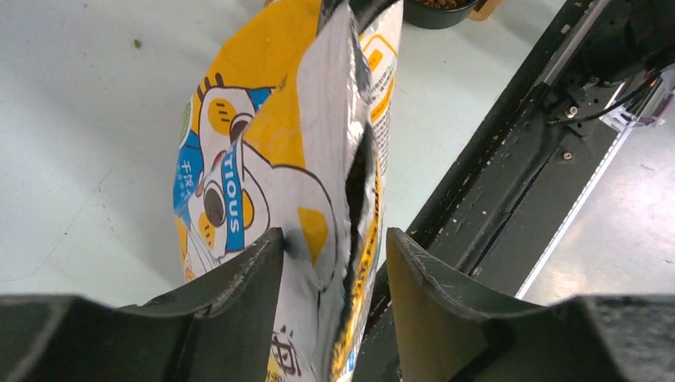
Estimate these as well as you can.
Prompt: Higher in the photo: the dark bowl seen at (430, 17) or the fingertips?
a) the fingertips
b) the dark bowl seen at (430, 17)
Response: b

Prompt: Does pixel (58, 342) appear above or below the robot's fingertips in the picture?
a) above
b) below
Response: b

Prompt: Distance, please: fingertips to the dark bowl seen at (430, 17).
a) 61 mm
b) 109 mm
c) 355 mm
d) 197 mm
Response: c

